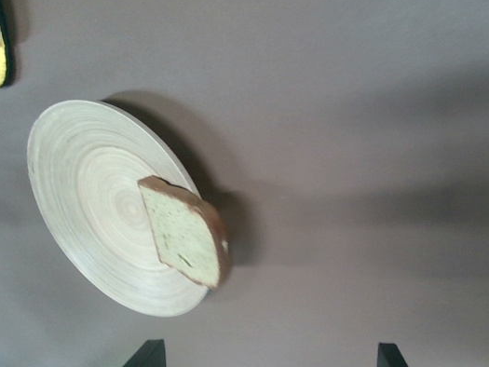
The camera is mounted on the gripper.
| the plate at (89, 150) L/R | left |
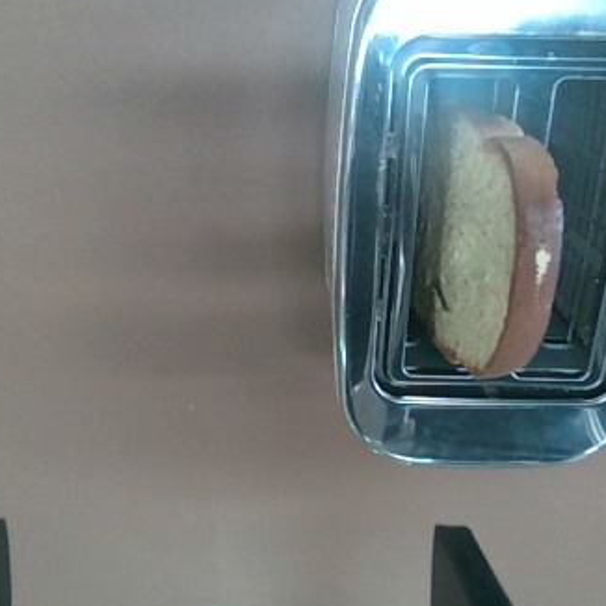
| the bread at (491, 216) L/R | right |
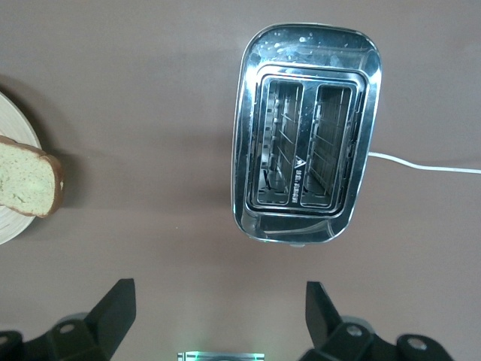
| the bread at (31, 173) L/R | left |
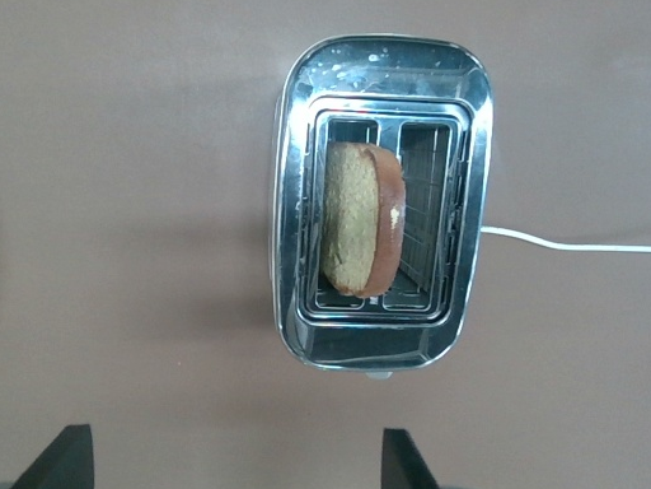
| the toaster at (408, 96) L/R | right |
